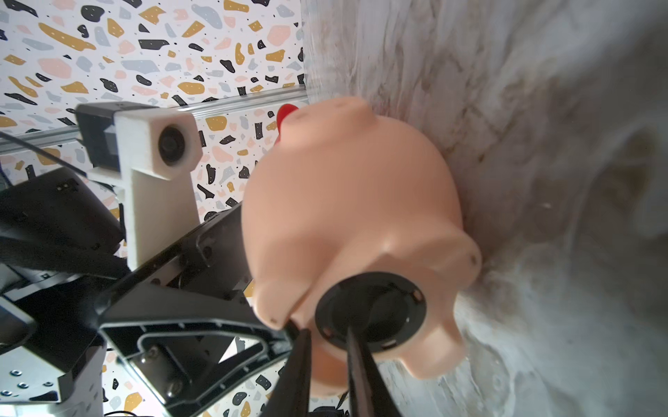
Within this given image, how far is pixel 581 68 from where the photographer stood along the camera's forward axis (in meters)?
0.056

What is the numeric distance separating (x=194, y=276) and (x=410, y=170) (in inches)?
5.58

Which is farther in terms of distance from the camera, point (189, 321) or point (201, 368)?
point (201, 368)

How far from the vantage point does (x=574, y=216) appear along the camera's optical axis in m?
0.063

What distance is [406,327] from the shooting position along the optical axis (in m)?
0.094

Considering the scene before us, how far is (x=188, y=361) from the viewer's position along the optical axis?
11.1 cm

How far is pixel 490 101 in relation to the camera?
3.22 inches

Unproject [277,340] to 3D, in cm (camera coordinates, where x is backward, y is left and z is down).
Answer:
(-9.5, 2.1, 5.1)

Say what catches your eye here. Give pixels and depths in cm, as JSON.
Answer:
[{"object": "peach piggy bank", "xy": [346, 187], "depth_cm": 7.8}]

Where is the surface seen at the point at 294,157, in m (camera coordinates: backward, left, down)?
(-0.087, 0.013, -0.017)

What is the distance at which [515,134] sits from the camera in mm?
75

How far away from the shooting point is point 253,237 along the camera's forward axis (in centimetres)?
8.6

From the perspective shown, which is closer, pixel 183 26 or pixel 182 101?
pixel 183 26

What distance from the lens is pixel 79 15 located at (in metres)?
0.440

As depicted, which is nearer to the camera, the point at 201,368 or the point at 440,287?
the point at 440,287

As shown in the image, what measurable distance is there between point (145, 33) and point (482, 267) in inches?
27.87

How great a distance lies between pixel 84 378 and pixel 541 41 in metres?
0.370

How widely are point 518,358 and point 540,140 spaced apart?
0.256ft
